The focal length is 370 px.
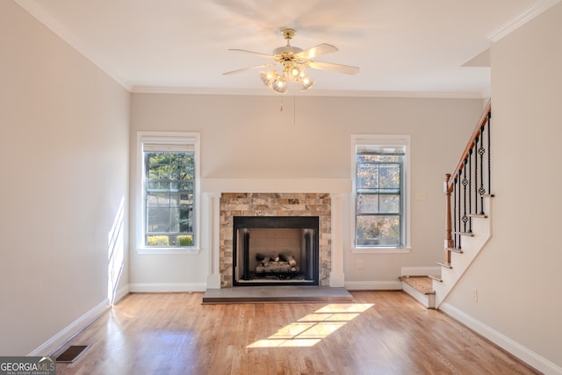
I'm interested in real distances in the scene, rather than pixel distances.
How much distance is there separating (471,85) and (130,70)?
4484 mm

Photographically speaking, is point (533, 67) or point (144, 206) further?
point (144, 206)

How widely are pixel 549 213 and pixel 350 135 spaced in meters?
2.93

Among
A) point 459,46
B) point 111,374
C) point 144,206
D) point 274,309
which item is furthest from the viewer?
point 144,206

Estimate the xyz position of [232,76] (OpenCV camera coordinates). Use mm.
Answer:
(-613, -1392, 4695)

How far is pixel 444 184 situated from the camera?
438 cm

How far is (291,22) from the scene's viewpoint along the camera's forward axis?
3.20m

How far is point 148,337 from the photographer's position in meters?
3.58

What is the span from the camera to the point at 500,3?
2.91 meters

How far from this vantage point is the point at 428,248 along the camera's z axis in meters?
5.44

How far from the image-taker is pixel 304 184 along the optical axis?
16.8 ft

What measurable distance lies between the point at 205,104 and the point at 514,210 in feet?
13.0

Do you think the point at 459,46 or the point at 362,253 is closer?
the point at 459,46

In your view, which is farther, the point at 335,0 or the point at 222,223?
the point at 222,223

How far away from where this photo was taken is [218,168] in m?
5.29

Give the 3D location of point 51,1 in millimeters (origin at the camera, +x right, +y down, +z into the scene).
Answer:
(-1771, -1436, 2879)

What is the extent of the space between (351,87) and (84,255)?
3.89 meters

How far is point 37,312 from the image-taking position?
119 inches

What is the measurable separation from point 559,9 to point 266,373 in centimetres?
351

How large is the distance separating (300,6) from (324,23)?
0.37 metres

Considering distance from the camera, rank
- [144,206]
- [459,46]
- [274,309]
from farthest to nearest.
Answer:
[144,206], [274,309], [459,46]

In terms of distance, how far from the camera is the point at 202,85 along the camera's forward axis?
5117 mm

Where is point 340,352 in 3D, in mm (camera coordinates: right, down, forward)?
(515, 1436, 3246)
